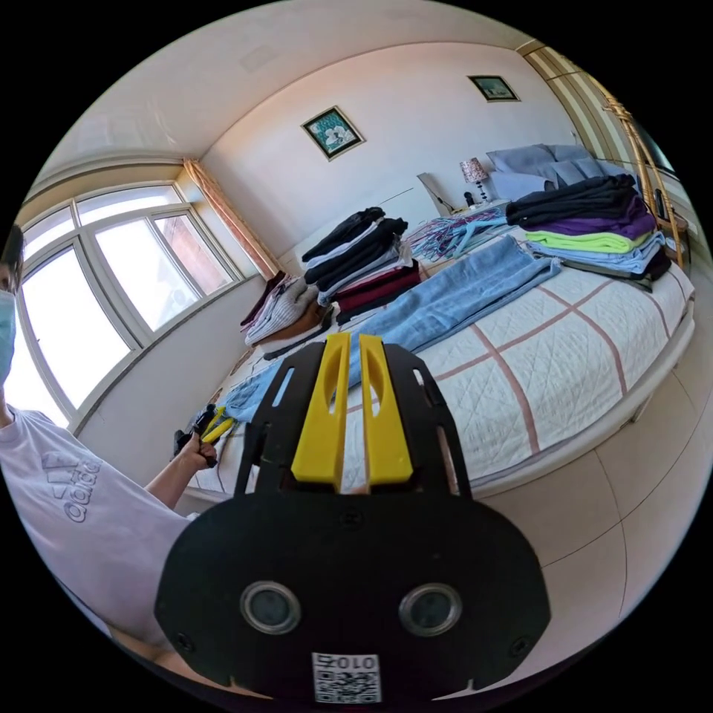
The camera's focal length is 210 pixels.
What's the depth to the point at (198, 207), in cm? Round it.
164 cm from the camera.
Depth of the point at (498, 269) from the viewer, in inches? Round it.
About 17 in from the camera.
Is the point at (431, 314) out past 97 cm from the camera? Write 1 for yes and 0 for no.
0
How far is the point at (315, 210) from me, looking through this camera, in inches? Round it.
78 in or so.
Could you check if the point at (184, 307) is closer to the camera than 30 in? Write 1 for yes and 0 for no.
0
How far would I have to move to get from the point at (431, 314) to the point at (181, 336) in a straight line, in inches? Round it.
They're about 61 in apart.
